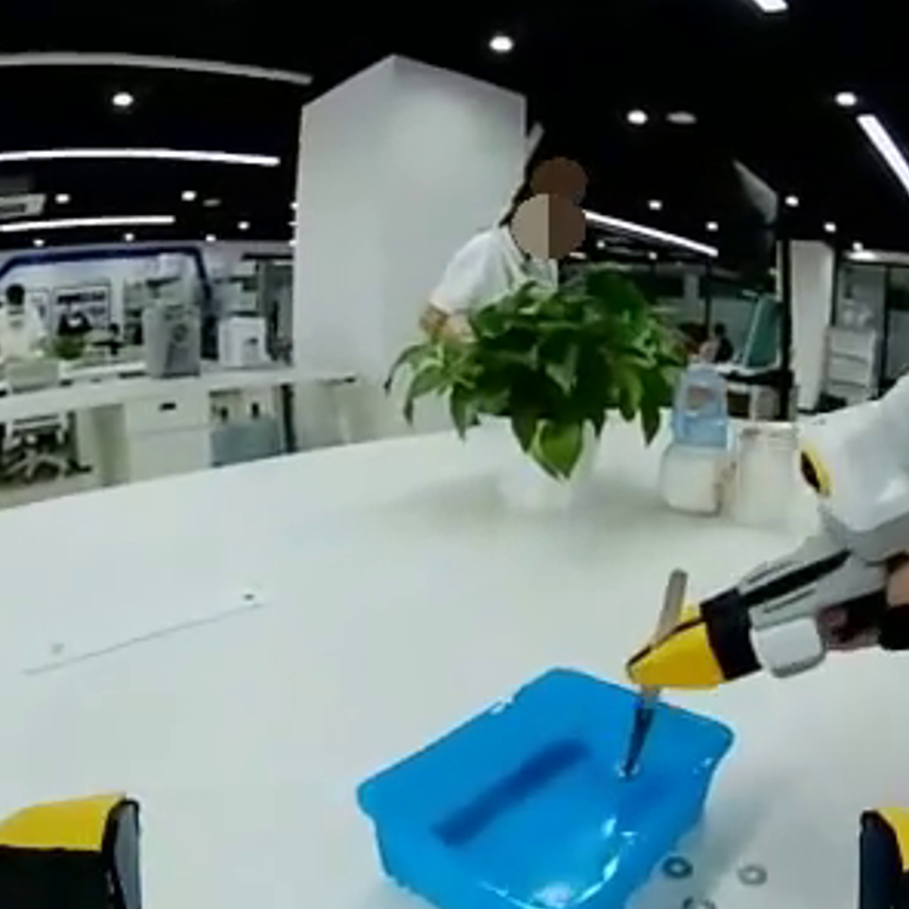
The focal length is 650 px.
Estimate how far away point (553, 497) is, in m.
0.909
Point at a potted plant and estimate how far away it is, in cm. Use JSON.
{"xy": [571, 358], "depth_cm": 74.7}
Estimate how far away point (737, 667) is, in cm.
28.4
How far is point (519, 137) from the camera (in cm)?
334.1
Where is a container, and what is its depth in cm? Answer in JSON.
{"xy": [516, 824], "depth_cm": 32.0}
